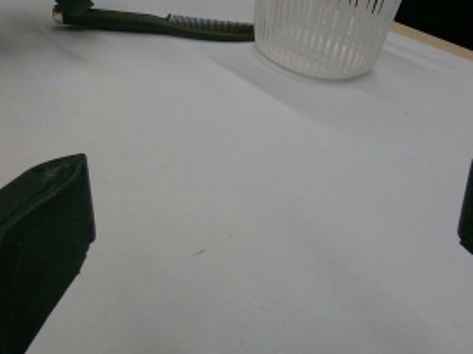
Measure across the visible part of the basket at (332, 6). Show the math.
Real size ≈ 12.6 cm
Edge pixels: (255, 6), (398, 6)
Size in the image = 398 - 255 = 143 px
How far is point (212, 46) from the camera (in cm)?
38.4
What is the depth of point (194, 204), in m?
0.217
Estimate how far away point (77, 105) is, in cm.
28.3
